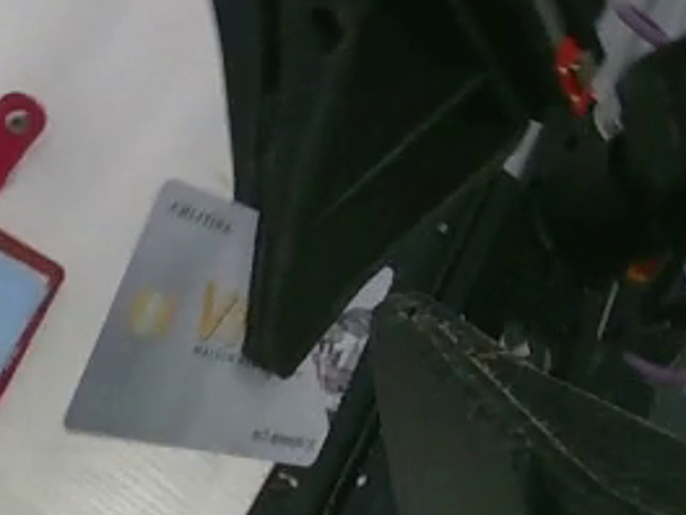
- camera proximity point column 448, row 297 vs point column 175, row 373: point column 175, row 373
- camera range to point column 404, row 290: 19.7 in
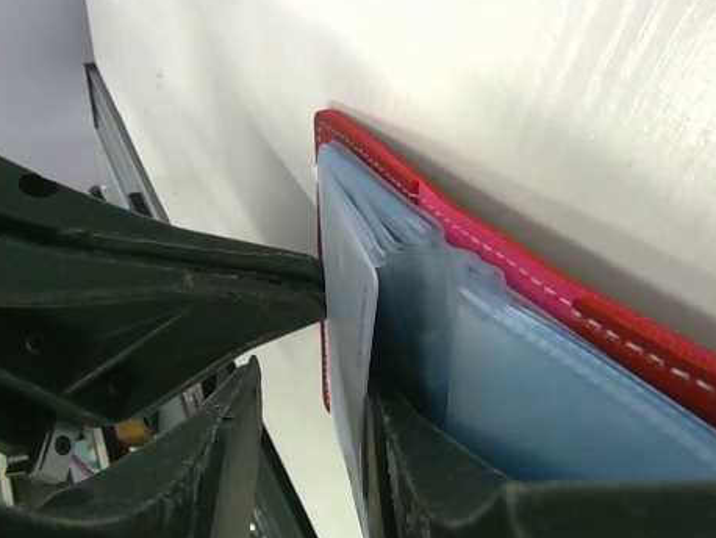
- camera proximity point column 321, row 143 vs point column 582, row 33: point column 582, row 33
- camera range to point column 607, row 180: 3.6 in
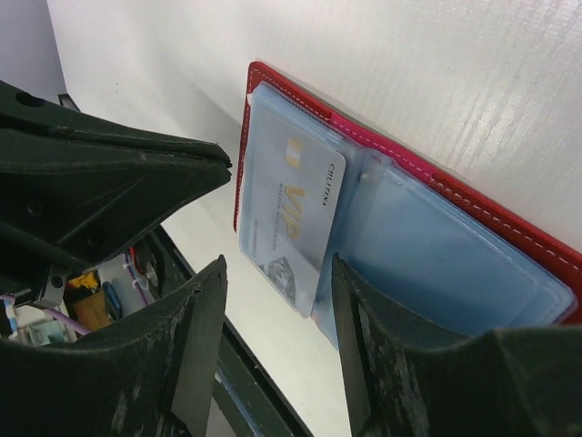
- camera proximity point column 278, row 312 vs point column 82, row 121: point column 82, row 121
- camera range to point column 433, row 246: 4.3 in
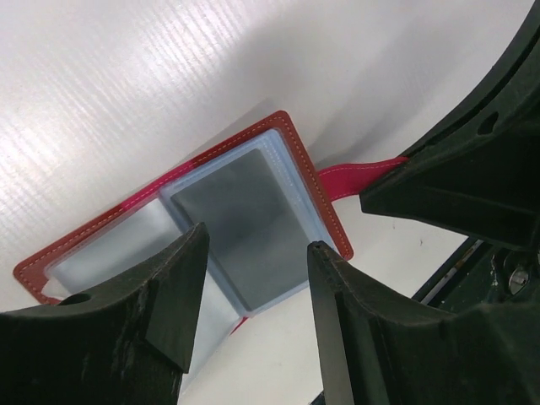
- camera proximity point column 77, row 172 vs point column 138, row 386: point column 138, row 386
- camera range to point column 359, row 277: 3.9 in
